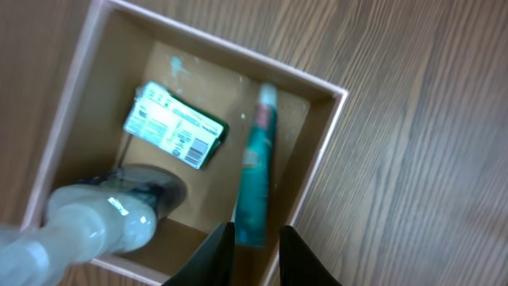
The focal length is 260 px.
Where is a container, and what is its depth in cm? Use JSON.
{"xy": [138, 48], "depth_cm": 24.1}
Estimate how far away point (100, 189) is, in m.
0.187
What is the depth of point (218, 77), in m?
0.277
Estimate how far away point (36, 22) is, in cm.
26.9
